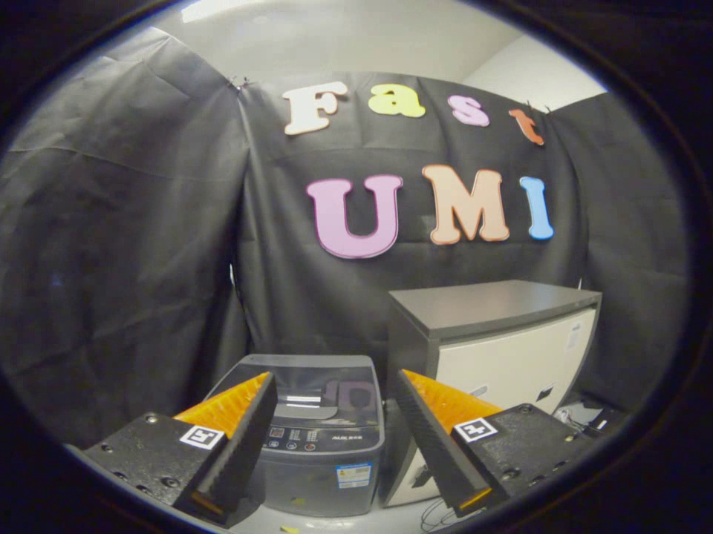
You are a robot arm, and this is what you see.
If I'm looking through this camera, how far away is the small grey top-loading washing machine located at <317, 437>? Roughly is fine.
30 centimeters.
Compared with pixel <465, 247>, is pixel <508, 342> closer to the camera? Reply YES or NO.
YES.
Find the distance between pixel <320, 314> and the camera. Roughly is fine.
72 centimeters.
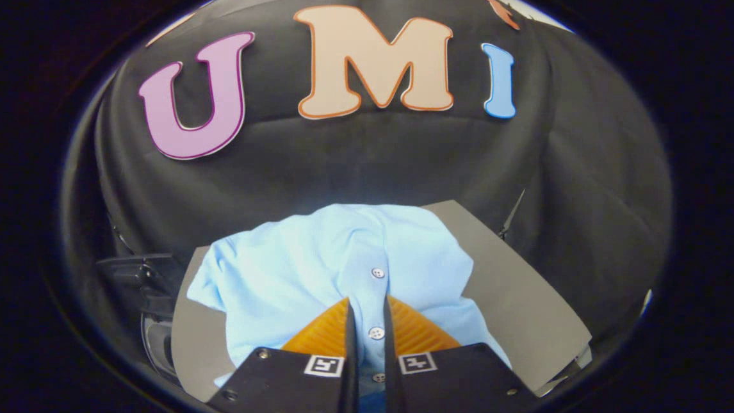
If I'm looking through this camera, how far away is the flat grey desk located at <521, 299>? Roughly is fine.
13 centimeters.
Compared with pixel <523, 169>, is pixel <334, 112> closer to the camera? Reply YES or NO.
YES.
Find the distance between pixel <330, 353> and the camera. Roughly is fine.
7 centimeters.
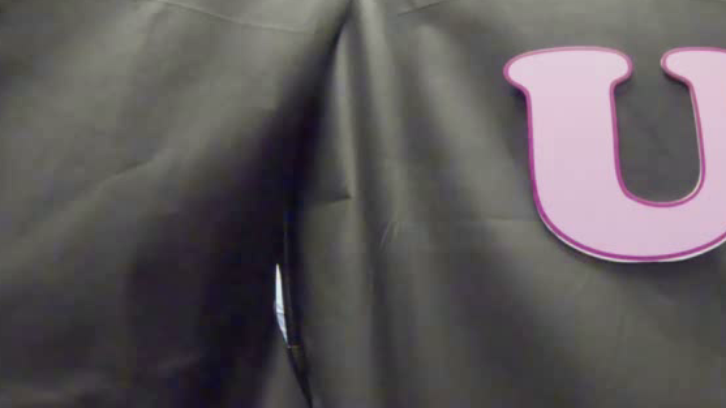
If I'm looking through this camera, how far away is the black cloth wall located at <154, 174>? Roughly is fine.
30 centimeters.
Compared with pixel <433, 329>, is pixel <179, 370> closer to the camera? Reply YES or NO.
YES.
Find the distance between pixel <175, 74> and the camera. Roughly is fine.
33 centimeters.
